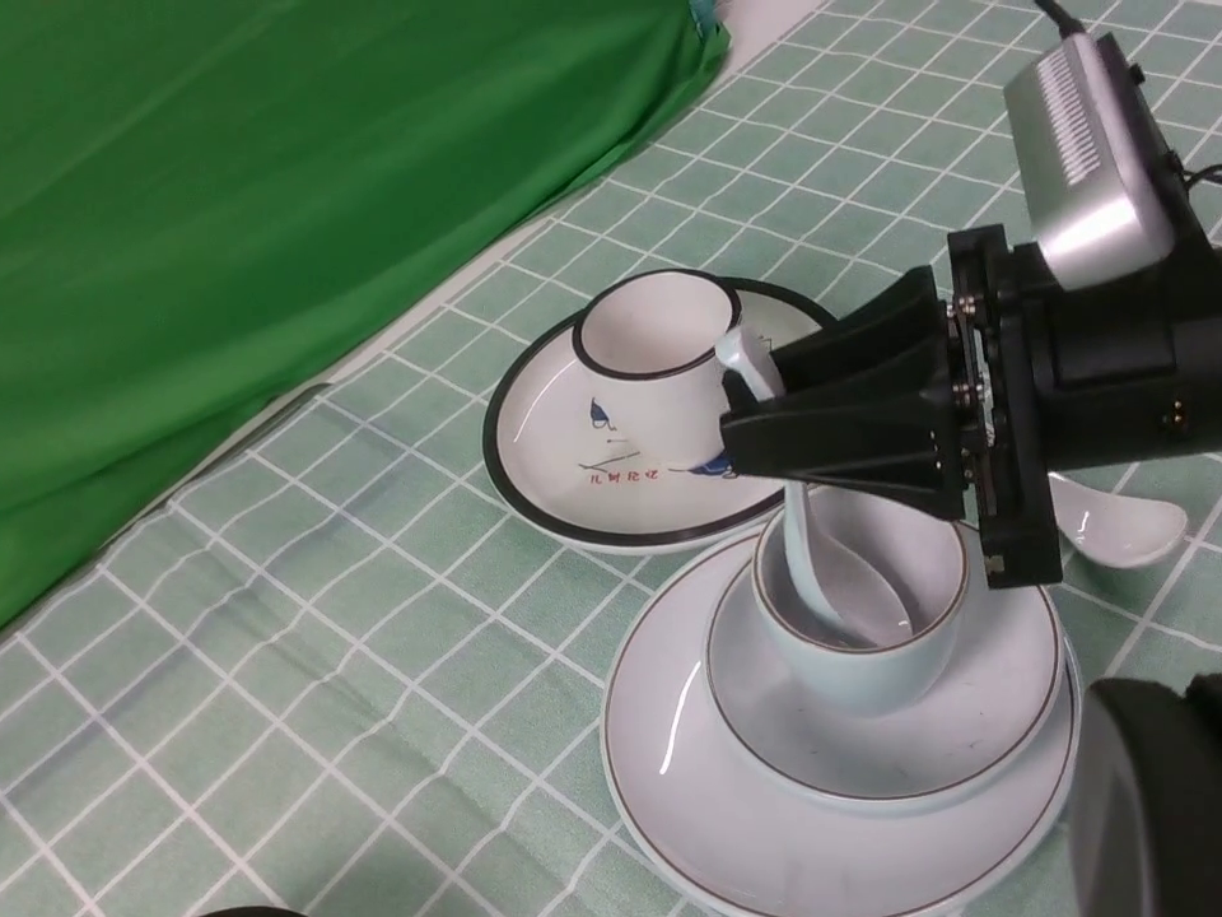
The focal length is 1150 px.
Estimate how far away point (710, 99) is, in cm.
80.1
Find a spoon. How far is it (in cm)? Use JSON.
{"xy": [1125, 530], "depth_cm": 47.3}
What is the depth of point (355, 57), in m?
0.625
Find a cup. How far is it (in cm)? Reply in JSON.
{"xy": [656, 320], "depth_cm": 52.7}
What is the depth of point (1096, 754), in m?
0.108
